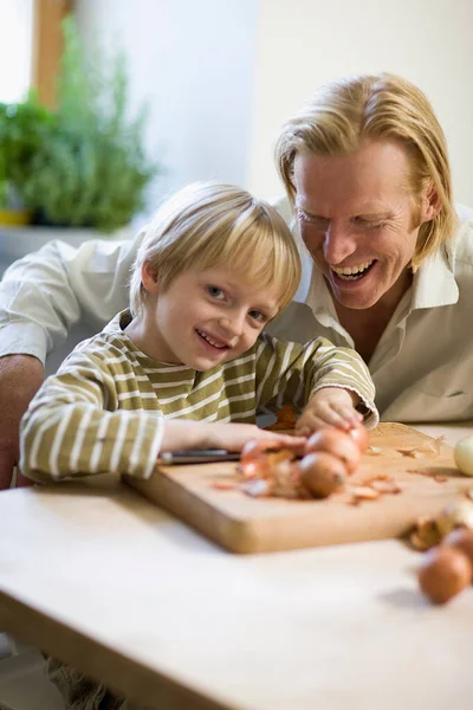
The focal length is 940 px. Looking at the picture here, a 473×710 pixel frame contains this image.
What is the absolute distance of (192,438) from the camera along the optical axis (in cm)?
118

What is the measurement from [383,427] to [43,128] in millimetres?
1707

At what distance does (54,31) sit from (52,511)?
8.19ft

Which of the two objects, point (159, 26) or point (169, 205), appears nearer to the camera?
point (169, 205)

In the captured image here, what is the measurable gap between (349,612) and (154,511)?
0.31 metres

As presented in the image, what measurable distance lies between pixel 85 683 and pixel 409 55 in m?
2.19

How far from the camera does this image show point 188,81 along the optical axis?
107 inches

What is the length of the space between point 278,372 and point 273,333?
10.3 inches

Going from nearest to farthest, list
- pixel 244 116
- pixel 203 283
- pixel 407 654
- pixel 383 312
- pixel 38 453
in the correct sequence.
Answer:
1. pixel 407 654
2. pixel 38 453
3. pixel 203 283
4. pixel 383 312
5. pixel 244 116

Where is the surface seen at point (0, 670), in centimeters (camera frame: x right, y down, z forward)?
(-35, 47, 139)

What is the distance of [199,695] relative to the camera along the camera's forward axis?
714mm

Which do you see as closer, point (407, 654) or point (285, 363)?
point (407, 654)

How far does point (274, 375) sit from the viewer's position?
1531 millimetres

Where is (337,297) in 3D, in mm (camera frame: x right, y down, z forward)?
(172, -97, 1604)

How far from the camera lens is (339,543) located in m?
1.03

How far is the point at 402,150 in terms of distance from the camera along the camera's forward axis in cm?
148

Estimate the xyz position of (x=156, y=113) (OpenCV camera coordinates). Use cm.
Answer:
(-24, -74, 289)

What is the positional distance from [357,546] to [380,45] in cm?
205

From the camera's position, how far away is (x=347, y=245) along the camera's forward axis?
1.48 meters

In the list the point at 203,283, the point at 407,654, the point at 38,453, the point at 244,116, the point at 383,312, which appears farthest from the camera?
the point at 244,116

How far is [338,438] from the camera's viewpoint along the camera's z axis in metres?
1.13

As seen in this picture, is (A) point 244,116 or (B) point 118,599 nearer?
(B) point 118,599

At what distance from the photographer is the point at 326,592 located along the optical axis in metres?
0.90
